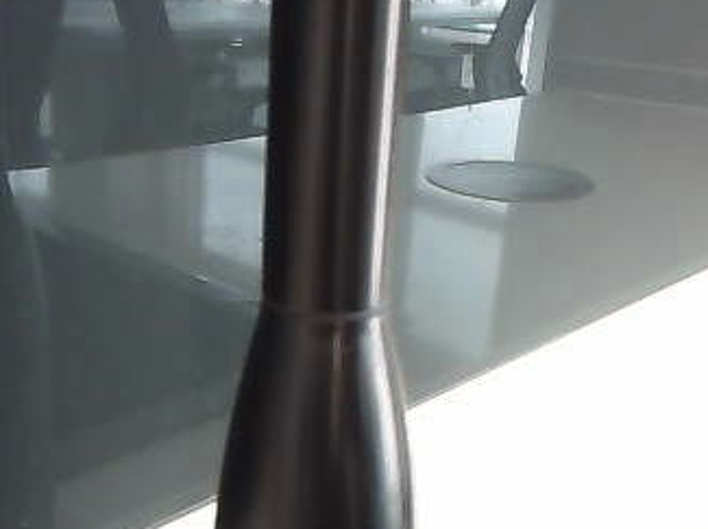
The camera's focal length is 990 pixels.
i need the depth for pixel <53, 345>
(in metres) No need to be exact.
Close to 0.25 m.

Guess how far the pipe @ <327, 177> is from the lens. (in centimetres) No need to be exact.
17 cm from the camera.

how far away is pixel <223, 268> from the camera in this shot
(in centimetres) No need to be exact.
Maybe 28 cm.

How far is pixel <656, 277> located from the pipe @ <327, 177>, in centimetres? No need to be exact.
roughly 37 cm

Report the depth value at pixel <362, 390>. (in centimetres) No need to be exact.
Somewhere near 19 cm.

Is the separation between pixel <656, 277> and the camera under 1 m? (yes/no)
Yes

